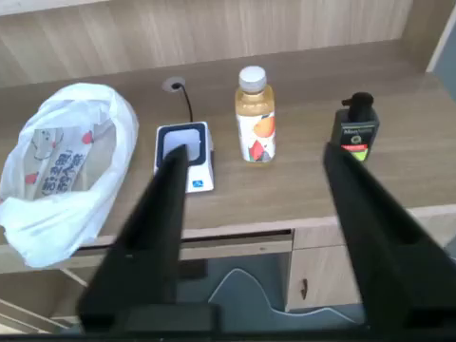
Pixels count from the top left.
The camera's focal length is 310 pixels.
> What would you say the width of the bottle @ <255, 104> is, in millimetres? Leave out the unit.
60
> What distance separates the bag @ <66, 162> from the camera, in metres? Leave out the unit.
0.620
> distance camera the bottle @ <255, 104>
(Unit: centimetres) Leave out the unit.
47.0
